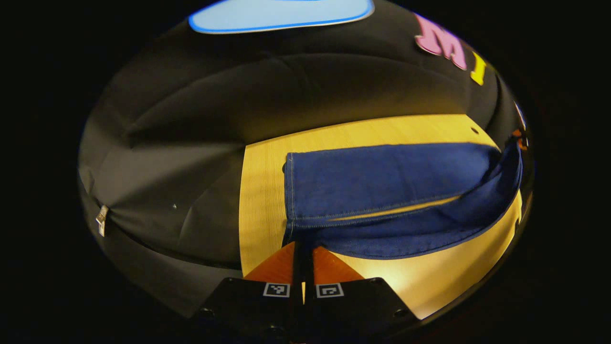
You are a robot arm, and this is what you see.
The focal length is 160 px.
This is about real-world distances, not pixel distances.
Operator: how far between pixel column 279, row 72 and pixel column 226, row 87
Tell me briefly.
Robot: I'd say 9.5 cm.
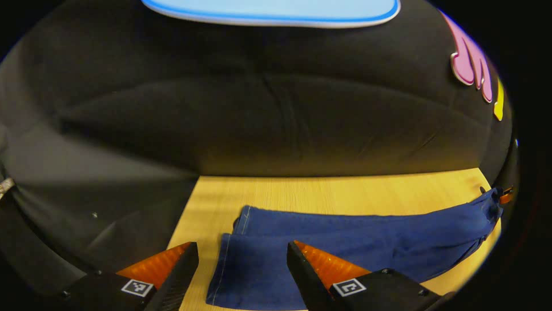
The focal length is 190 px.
Operator: how far between the black cloth wall at column 244, row 114 and the wooden table at column 335, row 194
Tell me briefly.
Robot: I'd say 29.6 cm.
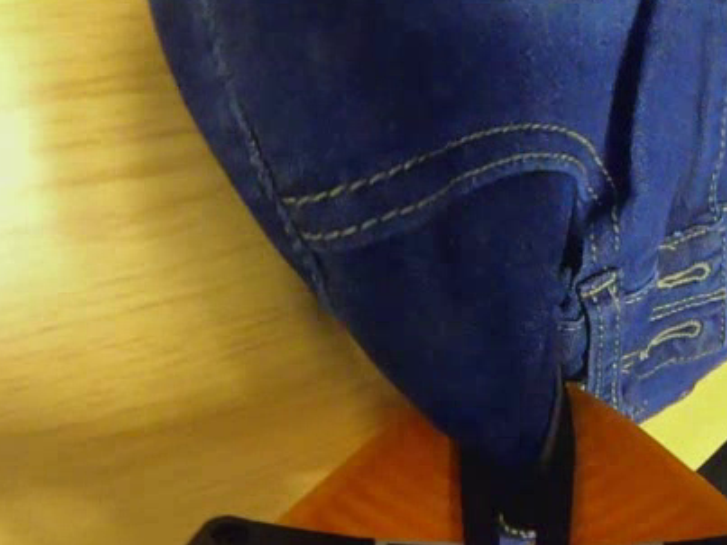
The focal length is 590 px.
Operator: how far between pixel column 65, row 473 and pixel column 718, row 145
Tell me briefly.
Robot: I'd say 23.4 cm.
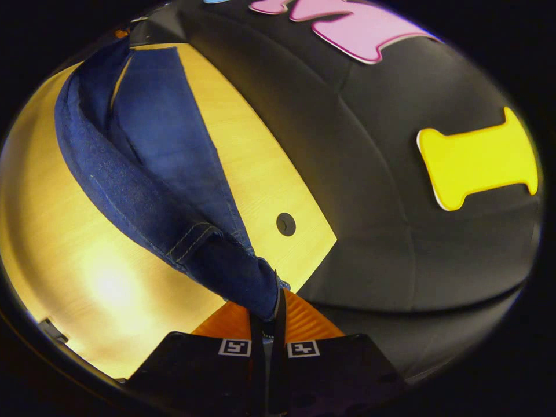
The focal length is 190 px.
Operator: how far between pixel column 356, row 168 and pixel column 295, row 127
Tell me briefly.
Robot: I'd say 16.1 cm.
